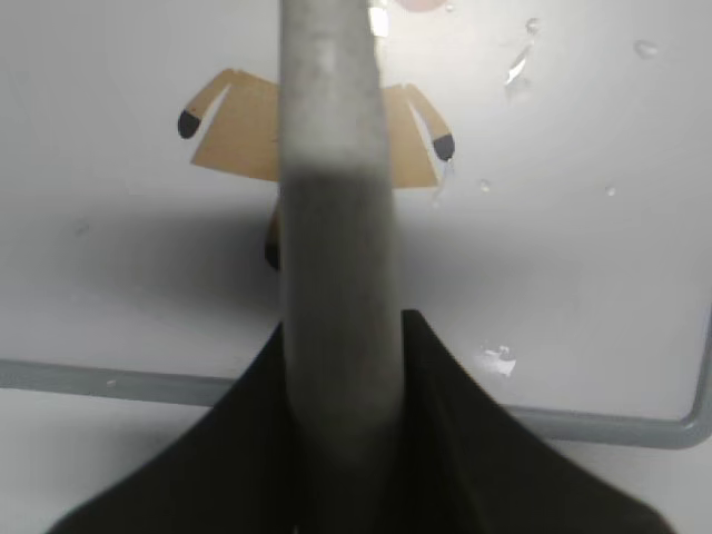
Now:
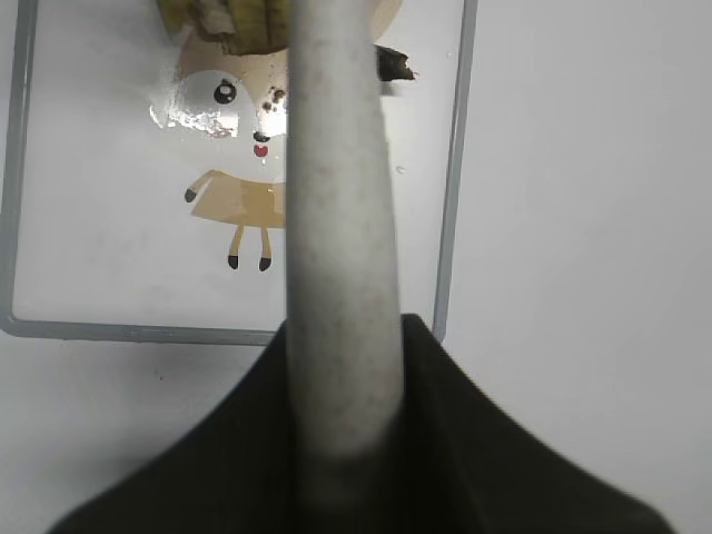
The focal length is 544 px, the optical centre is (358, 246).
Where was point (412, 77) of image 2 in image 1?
out of view
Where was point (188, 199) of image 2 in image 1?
[185, 132]
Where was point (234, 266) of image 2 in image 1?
[275, 264]
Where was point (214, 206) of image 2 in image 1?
[233, 144]
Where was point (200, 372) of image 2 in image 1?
hidden
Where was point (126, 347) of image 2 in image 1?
[101, 395]
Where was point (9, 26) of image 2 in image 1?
out of view
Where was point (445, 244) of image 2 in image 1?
out of view
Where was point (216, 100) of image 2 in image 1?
out of view
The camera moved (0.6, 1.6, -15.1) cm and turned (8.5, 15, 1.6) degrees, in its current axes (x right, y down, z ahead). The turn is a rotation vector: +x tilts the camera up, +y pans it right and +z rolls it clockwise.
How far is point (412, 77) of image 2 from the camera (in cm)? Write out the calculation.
In image 1: out of view, so can't triangulate
Depth: about 28.6 cm
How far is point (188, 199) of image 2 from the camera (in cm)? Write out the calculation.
In image 1: (185, 132)
Lens distortion: small
With the camera's turn undone = (185, 132) rotated by (-8.5, -15, -1.6) degrees = (13, 213)
Shift in x = 13 - 188 = -175 px
Pixels from centre = 13 - 358 = -345 px
Depth = (focal length * move right - pixels from centre * move ahead) / shift = (544 * 0.6 - (-345) * (-15.1)) / (-175) = (326.4 - 5209.5) / (-175) = -4883.1 / (-175) = 27.9 cm
